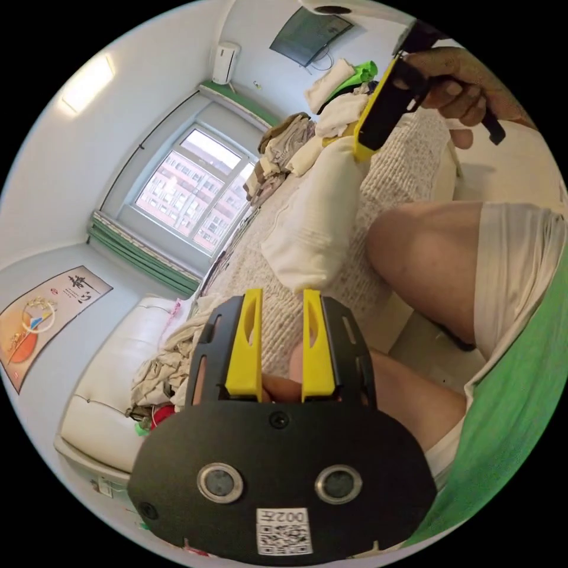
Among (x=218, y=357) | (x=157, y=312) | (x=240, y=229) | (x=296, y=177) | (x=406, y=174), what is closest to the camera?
(x=218, y=357)

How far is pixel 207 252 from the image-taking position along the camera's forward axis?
2564 millimetres

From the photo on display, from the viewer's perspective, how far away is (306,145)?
0.612 meters

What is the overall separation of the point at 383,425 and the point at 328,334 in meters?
0.051

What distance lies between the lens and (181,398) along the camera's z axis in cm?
34.9

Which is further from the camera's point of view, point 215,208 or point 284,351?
point 215,208

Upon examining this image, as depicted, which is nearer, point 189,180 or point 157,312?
point 157,312

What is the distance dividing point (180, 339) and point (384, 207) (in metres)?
0.681

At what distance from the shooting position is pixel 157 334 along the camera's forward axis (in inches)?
45.45

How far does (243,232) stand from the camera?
113.2cm

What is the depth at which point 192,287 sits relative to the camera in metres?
2.324

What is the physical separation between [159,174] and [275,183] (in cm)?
250.1

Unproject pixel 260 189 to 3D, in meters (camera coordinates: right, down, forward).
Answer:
(-0.189, -0.703, 1.049)

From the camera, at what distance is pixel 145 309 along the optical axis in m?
1.413

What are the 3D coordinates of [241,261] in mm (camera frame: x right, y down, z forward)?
(-203, -124, 716)

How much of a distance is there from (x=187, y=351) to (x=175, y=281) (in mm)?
2206

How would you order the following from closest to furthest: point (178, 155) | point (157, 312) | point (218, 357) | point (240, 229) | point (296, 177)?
point (218, 357), point (296, 177), point (240, 229), point (157, 312), point (178, 155)

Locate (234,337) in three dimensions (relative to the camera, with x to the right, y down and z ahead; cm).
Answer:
(-2.7, 2.5, 8.1)

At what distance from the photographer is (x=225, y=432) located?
0.040m

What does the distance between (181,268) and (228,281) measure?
194.3 centimetres

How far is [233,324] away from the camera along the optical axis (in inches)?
3.46

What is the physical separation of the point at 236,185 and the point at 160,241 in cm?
156.0

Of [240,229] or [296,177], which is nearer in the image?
[296,177]
